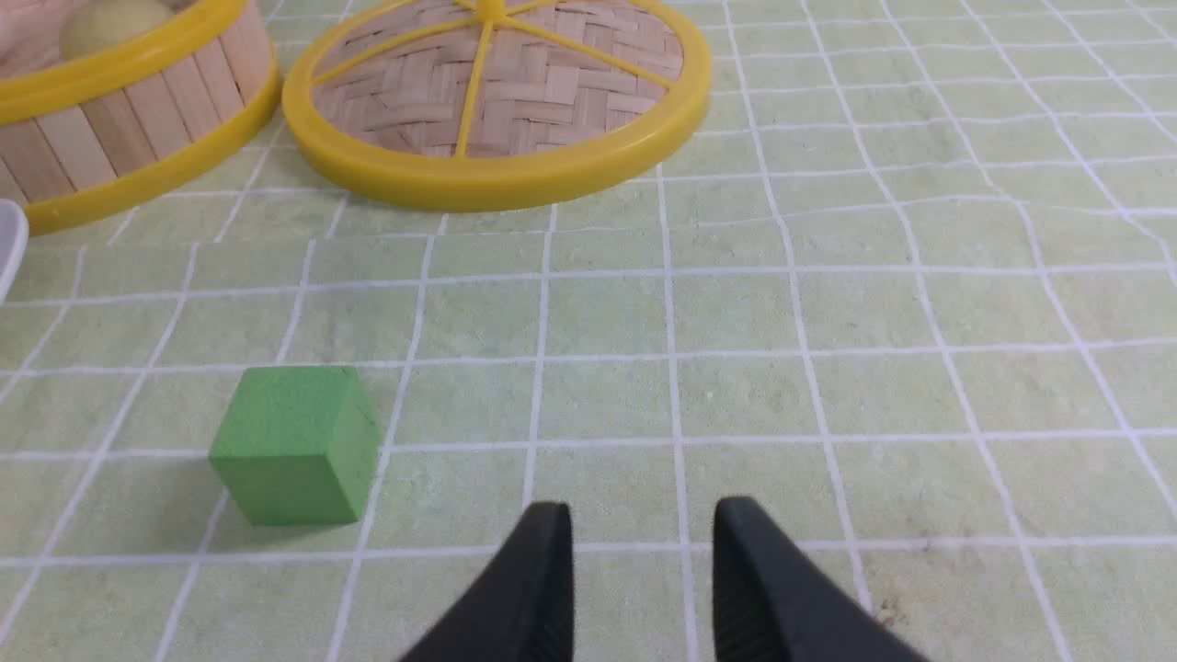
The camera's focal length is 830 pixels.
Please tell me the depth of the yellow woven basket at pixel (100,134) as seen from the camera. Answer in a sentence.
It's about 0.365 meters away.

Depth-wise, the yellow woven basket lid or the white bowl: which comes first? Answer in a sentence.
The white bowl is in front.

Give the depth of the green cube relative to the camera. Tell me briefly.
Around 0.236 meters.

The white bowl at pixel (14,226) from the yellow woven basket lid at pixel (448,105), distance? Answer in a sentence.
I'd say 0.185 meters.

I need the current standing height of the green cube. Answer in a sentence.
It stands 0.035 meters high.

